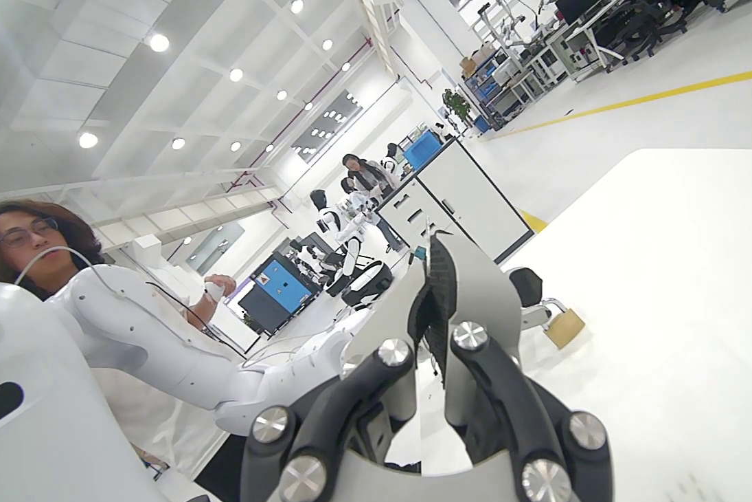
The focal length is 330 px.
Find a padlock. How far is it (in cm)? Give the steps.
Position in the image: (566, 324)
Endpoints: (545, 331), (570, 309)
Apparent size = √((570 - 545)² + (331 - 309)²) = 33 px
Physical size ≈ 4.1 cm
Distance from the camera = focal length · physical size / apparent size = 330 · 4.1 / 33 = 41.0 cm
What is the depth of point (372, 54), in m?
6.023
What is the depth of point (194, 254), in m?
5.871
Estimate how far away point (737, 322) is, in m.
0.269
